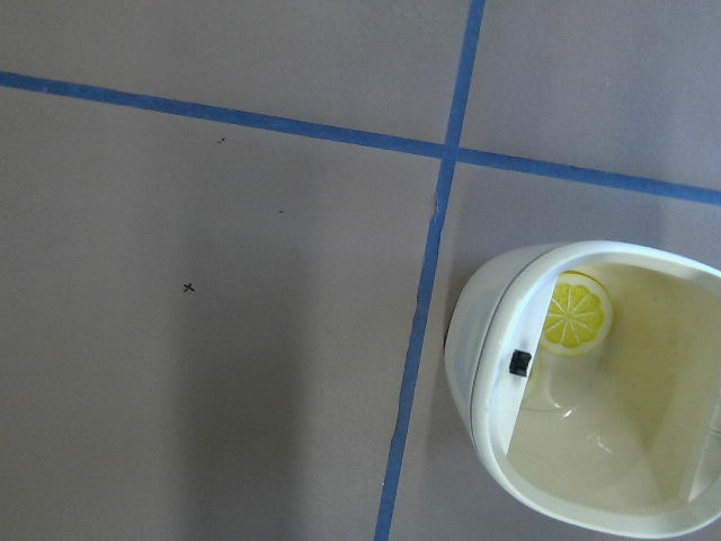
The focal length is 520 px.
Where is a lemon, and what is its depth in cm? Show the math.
Position in the image: (579, 316)
Opposite edges: (568, 355), (591, 278)
Span in pixels = √((591 - 568)² + (355 - 278)²) = 80 px
Actual span ≈ 5.6 cm
Depth = focal length × actual span / span in pixels = 520 × 5.6 / 80 = 36.4 cm
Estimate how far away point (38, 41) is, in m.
0.363
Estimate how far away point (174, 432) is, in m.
0.376
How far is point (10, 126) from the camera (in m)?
0.365
